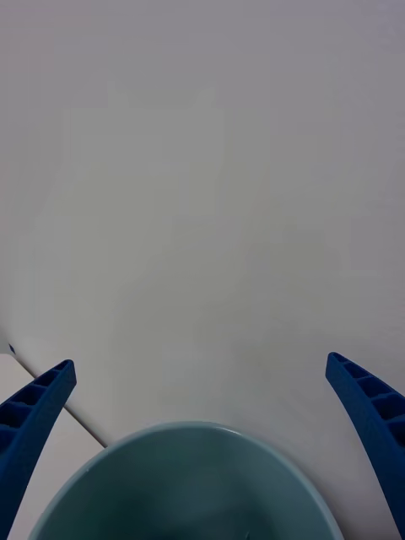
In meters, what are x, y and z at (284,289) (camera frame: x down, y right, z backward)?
(0.010, 0.047, -0.183)

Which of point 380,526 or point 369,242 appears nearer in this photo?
point 369,242

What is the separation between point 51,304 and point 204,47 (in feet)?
1.191

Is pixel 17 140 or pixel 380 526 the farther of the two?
pixel 17 140

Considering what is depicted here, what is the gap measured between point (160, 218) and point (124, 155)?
53mm

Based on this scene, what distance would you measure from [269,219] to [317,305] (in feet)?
0.168

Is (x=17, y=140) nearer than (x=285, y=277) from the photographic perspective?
No

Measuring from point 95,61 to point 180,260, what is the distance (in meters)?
0.149

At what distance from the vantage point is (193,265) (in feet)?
0.738

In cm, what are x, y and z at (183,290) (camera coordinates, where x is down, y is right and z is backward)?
(1.3, -1.1, -24.1)

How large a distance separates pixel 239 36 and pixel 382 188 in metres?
0.097

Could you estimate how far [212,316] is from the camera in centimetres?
22.9

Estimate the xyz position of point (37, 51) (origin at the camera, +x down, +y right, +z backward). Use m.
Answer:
(-0.181, -0.132, -0.268)

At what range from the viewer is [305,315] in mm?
179

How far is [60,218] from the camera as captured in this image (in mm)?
337

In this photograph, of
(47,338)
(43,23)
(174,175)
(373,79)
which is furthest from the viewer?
(47,338)

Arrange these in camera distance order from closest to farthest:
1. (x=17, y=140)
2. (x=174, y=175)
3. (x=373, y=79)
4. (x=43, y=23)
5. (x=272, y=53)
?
1. (x=373, y=79)
2. (x=272, y=53)
3. (x=174, y=175)
4. (x=43, y=23)
5. (x=17, y=140)

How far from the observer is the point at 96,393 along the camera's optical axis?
0.424 m

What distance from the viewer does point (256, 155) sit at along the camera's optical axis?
0.169m

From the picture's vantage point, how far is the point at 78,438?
490mm

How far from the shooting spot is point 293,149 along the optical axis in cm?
15.5

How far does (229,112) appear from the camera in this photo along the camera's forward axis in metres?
0.170

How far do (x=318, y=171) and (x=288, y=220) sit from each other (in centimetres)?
2.8
